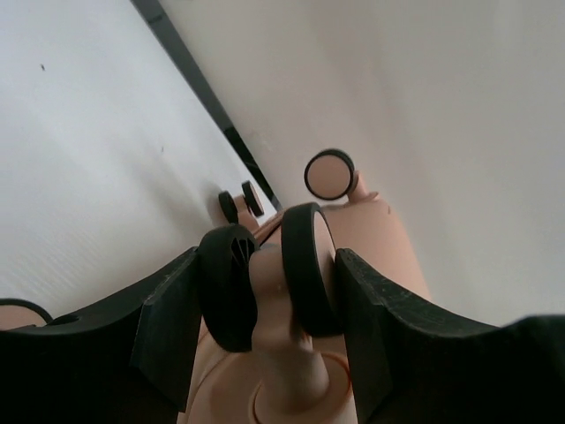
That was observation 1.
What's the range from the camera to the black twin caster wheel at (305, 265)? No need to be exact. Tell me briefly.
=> About 11 centimetres from the camera.
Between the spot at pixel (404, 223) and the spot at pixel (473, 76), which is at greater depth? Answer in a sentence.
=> The spot at pixel (404, 223) is the more distant one.
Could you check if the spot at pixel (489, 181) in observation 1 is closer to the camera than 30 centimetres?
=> no
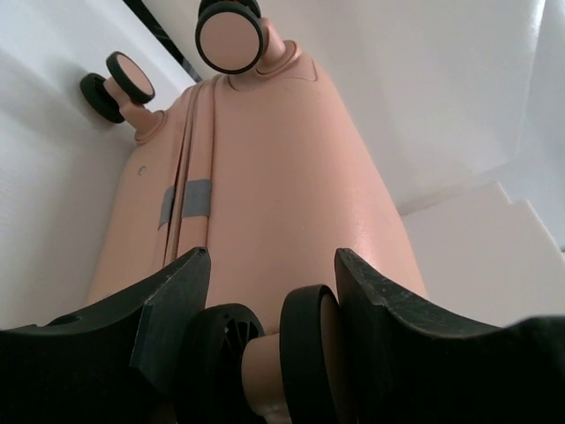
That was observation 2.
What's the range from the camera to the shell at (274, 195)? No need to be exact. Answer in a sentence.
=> The depth is 21 centimetres.
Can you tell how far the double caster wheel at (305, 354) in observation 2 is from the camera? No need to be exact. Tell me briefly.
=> Roughly 10 centimetres.
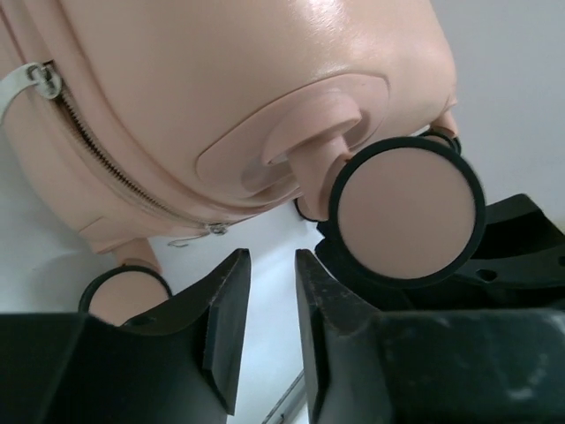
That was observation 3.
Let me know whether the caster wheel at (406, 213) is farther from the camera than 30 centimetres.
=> no
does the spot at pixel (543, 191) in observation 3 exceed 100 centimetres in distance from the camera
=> no
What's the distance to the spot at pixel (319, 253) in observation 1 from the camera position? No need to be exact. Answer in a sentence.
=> I'd estimate 12 centimetres.
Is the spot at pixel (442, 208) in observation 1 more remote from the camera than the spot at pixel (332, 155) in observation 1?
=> yes
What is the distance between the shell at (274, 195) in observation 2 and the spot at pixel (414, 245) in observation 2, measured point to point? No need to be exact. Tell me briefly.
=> Looks like 83 centimetres.
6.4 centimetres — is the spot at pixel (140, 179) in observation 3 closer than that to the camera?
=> no
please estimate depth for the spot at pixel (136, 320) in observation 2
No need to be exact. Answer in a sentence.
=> I'd estimate 8 centimetres.
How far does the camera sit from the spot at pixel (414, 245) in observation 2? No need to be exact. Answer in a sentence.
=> I'd say 96 centimetres.
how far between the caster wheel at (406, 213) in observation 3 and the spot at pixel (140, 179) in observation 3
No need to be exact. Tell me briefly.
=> Estimated: 12 centimetres.
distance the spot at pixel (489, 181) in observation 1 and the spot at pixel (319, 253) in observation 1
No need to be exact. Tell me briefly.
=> 60 centimetres or so.
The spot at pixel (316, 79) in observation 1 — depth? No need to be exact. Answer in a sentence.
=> Its depth is about 55 centimetres.
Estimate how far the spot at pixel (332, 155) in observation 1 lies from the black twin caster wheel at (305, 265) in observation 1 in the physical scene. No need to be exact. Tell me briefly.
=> Close to 26 centimetres.
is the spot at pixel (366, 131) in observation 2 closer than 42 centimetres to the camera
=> no
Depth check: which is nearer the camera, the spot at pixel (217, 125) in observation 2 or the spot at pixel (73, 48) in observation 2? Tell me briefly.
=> The spot at pixel (217, 125) in observation 2.
